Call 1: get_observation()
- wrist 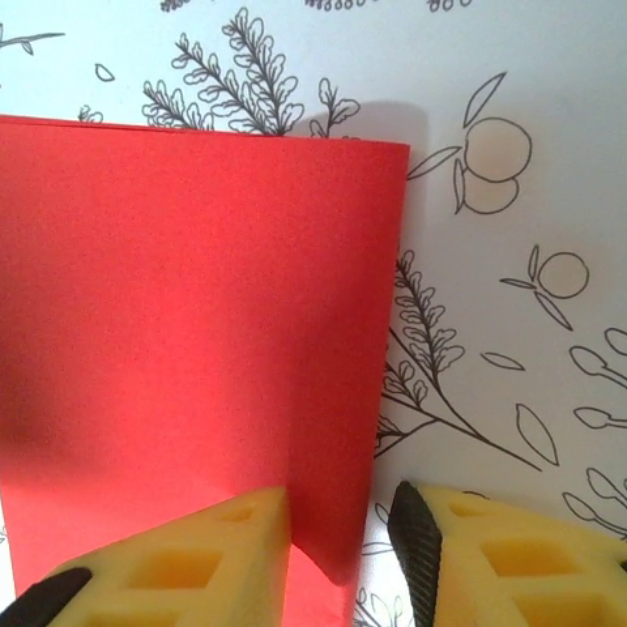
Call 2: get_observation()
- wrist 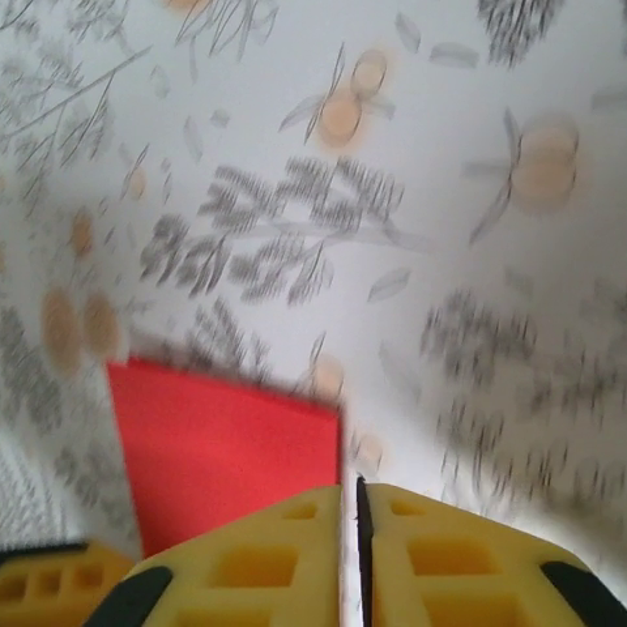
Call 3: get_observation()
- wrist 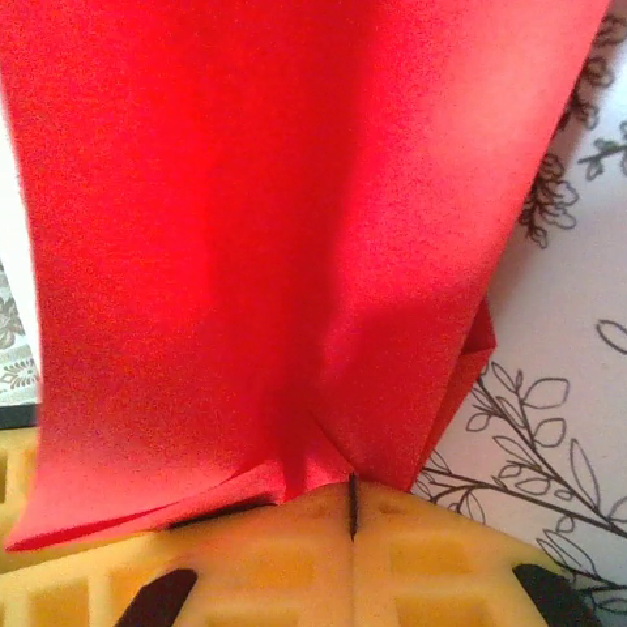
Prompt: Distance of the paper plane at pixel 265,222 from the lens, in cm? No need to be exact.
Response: Around 6 cm.

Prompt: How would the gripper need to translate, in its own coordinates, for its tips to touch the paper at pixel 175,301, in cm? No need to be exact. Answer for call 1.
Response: Left 3 cm, up 3 cm, forward 2 cm.

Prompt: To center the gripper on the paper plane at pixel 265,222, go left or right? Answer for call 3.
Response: Left.

